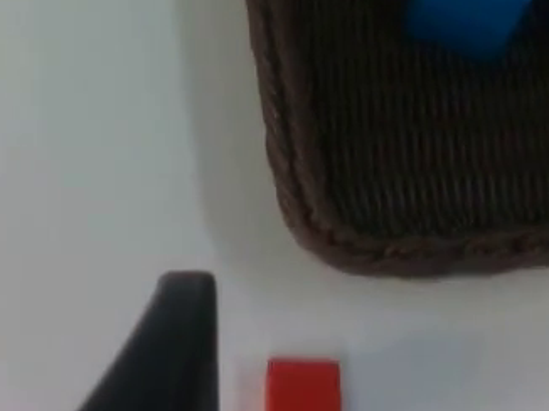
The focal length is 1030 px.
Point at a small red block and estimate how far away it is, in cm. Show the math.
Position in the image: (302, 384)
Edges: (266, 400), (341, 400)
Apparent span = 341 - 266 = 75 px
Actual span ~ 2.9 cm
Depth = focal length * actual span / apparent span = 1030 * 2.9 / 75 = 39.8 cm
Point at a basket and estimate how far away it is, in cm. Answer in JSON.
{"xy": [426, 160], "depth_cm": 48.7}
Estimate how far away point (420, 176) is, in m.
0.484
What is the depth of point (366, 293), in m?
0.462
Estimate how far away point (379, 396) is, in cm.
43.9
